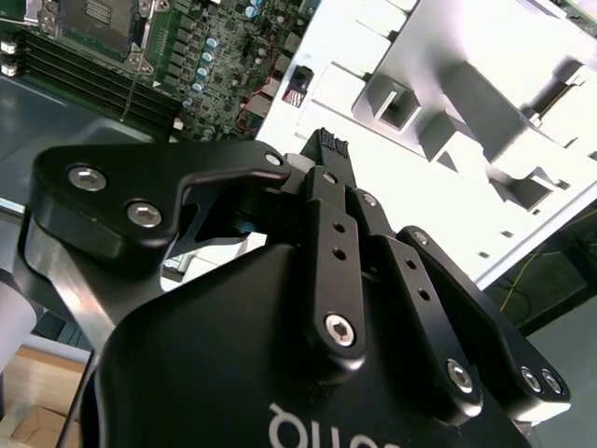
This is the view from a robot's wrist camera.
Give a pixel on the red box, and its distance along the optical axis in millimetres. not in the image
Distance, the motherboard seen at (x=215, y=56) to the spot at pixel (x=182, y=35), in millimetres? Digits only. 31
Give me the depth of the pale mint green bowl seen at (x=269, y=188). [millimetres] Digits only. pale mint green bowl not found
